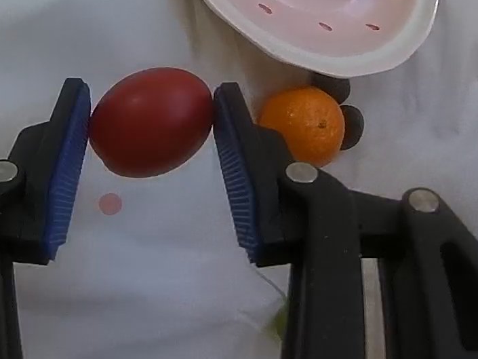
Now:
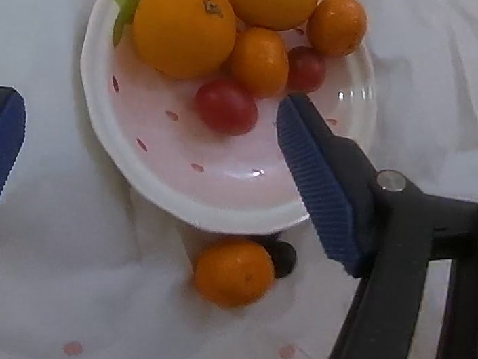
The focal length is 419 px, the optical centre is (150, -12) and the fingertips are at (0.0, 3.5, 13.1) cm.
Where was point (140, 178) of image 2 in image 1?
out of view
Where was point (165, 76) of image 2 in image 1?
out of view
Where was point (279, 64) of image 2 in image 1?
out of view
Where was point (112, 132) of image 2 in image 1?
out of view
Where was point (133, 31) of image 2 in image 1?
out of view
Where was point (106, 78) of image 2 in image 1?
out of view
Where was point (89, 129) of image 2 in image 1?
out of view
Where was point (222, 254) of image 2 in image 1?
[289, 99]
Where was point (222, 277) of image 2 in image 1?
[293, 118]
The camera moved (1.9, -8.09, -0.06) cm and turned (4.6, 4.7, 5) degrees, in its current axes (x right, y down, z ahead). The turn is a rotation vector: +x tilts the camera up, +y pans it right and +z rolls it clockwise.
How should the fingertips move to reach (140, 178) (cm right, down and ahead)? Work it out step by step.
Same point in image 1: out of view, so can't triangulate
Depth ≈ 19.9 cm
Right of the camera ≈ -0.5 cm
Down from the camera ≈ 9.7 cm
From the fingertips = (right, down, depth) - fingertips = (-0.5, 9.7, 19.9) - (0.0, 3.5, 13.1) = (-0.5, 6.2, 6.8) cm
Between the fingers? no
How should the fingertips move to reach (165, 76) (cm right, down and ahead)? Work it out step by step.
Same point in image 1: out of view, so can't triangulate
Depth ≈ 25.7 cm
Right of the camera = (x - centre x) * depth / focal length = (165 - 150) * 25.7 / 419 = 0.9 cm
Down from the camera = (y - centre y) * depth / focal length = (76 - (-12)) * 25.7 / 419 = 5.4 cm
From the fingertips = (right, down, depth) - fingertips = (0.9, 5.4, 25.7) - (0.0, 3.5, 13.1) = (0.9, 1.9, 12.6) cm
Between the fingers? no
